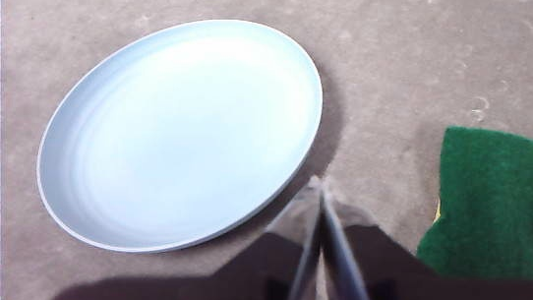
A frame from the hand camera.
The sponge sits 232 millimetres from the camera.
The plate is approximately 194 millimetres in width.
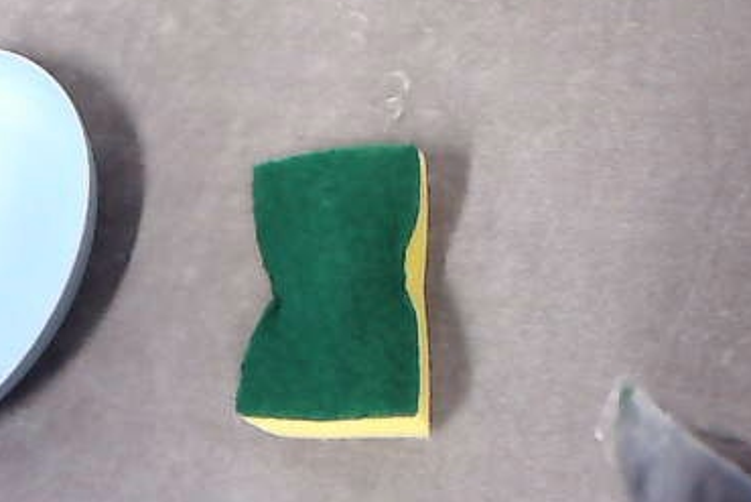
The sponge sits 319 millimetres from the camera.
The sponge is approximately 56 millimetres in width.
